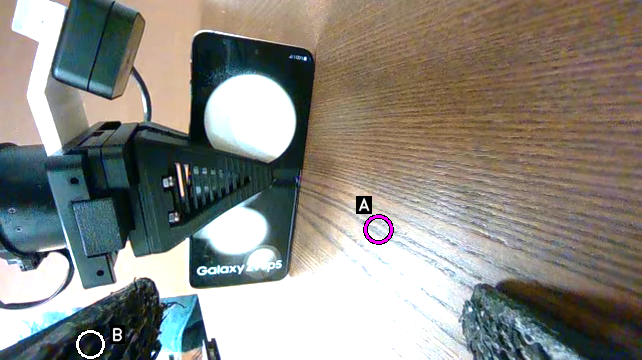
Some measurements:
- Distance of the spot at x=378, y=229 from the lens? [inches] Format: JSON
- {"estimate_in": 5.7}
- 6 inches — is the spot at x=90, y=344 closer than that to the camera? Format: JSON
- {"estimate": true}
